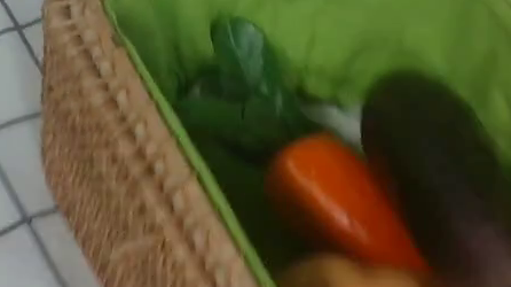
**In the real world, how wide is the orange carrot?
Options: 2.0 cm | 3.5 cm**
3.5 cm

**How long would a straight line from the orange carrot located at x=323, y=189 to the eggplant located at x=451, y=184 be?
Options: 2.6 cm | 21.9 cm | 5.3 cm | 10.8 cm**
5.3 cm

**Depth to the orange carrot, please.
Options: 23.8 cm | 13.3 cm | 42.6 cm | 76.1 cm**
42.6 cm

